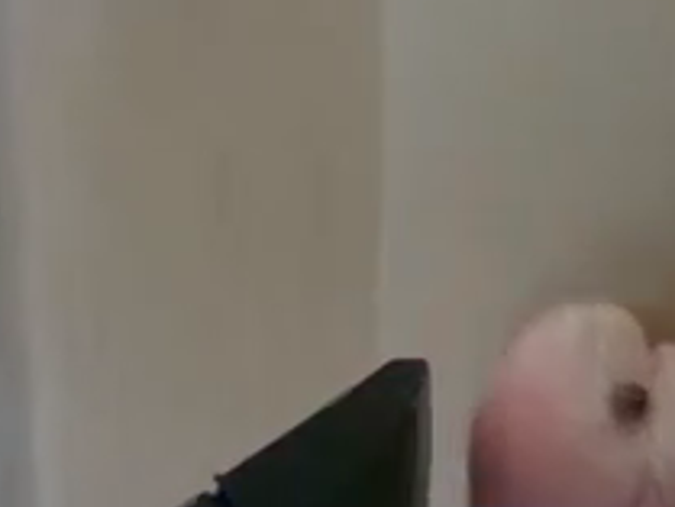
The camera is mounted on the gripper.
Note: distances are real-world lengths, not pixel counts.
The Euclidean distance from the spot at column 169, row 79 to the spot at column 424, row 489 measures 6.3 cm.
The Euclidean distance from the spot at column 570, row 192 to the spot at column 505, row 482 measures 3.7 cm.
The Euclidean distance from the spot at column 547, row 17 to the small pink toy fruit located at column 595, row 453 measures 5.0 cm.
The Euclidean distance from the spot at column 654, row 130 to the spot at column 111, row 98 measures 6.8 cm.
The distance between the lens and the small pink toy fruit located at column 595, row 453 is 9.6 cm.
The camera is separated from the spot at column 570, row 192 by 11.8 cm.
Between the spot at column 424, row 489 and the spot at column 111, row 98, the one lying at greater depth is the spot at column 111, row 98.
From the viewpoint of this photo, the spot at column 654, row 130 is 11.4 cm away.
